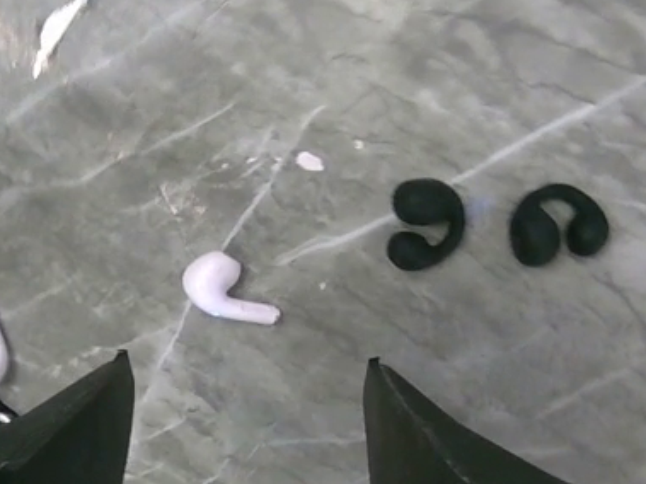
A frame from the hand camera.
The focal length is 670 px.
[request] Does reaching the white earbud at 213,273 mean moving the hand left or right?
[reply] left
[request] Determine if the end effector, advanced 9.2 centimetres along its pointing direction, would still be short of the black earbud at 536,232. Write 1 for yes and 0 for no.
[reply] 0
